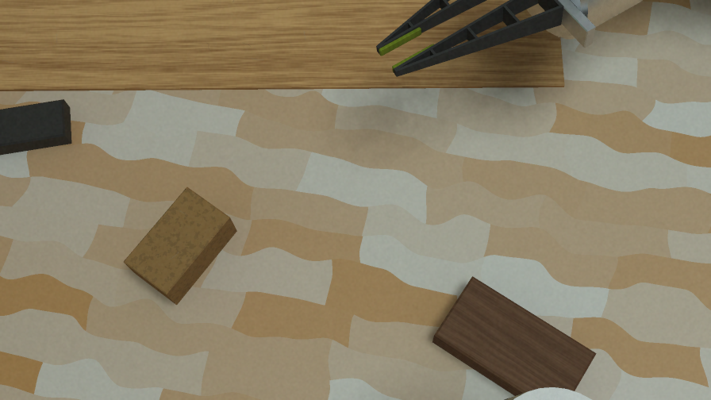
Which object, point (478, 13) or the box at (181, 245), has more distance to the camera? Reply in plain English.
Farther: point (478, 13)

Taking 100 centimetres as the threshold, is the block at (510, 343) beyond it from the camera?
No

Checking: how far is point (636, 390) from my camera right now, in centimeters? Reply in plain English.
Approximately 56.0 centimetres.

depth from camera for point (121, 333)
Measure in centimeters. Reply in plain English.
Point (121, 333) sits about 58.5 centimetres away.

Give me the depth of point (476, 362). Measure in centimeters. Reply in plain English.
Somewhere near 54.5 centimetres.

What's the camera depth reading for point (706, 173), in centimeters? Reply in plain English.
I'd estimate 61.2 centimetres.

Range to point (24, 117), in centimeters? Reply in plain English.
Close to 62.9 centimetres.

